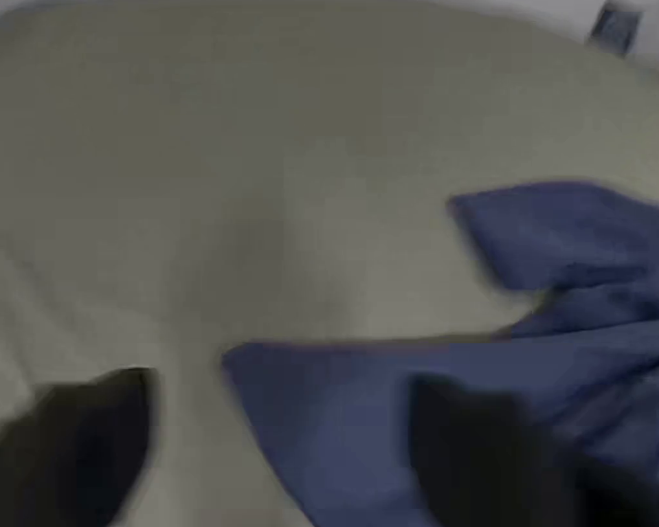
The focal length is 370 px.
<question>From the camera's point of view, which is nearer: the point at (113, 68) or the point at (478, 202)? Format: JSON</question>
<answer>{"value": "point at (478, 202)"}</answer>
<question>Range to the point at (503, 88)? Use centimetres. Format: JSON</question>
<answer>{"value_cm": 43.5}</answer>
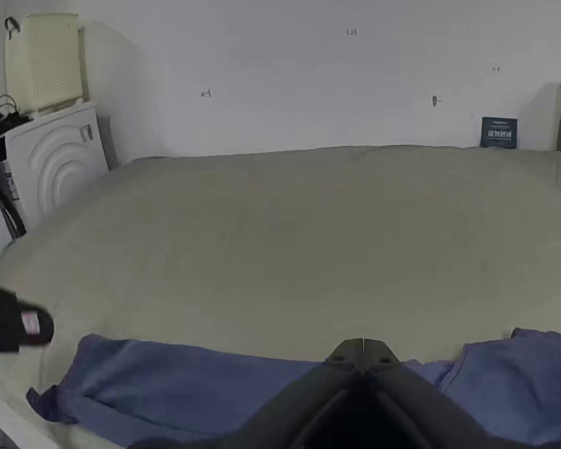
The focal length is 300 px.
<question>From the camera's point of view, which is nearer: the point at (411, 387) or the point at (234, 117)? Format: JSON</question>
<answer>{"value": "point at (411, 387)"}</answer>
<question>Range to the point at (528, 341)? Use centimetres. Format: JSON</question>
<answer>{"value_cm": 21.2}</answer>
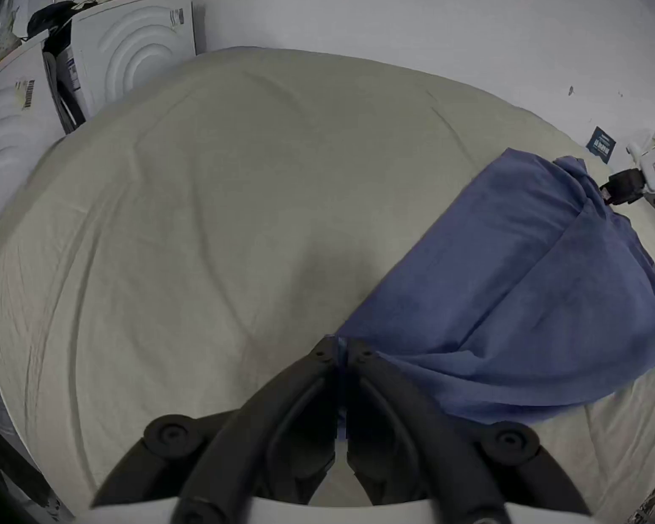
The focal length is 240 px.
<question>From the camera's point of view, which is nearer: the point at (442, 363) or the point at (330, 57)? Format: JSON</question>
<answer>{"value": "point at (442, 363)"}</answer>
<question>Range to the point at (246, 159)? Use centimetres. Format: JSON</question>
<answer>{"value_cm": 20.7}</answer>
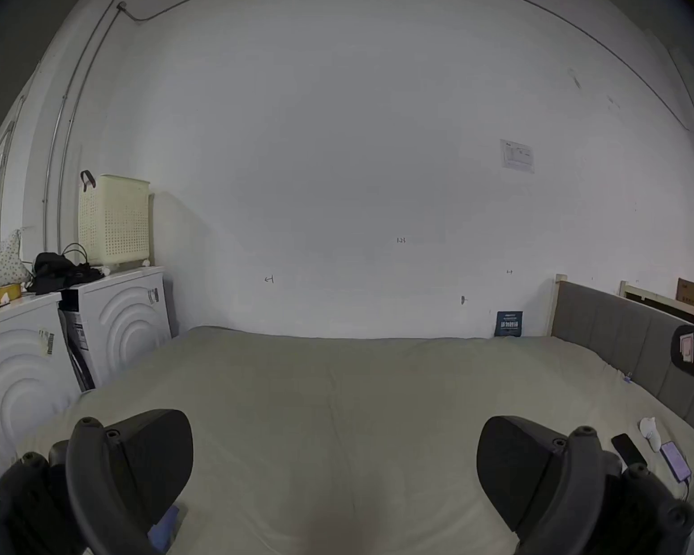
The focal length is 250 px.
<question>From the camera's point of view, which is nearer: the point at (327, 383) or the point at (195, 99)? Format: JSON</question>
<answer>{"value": "point at (327, 383)"}</answer>
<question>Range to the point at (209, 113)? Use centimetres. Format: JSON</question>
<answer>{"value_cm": 108.1}</answer>
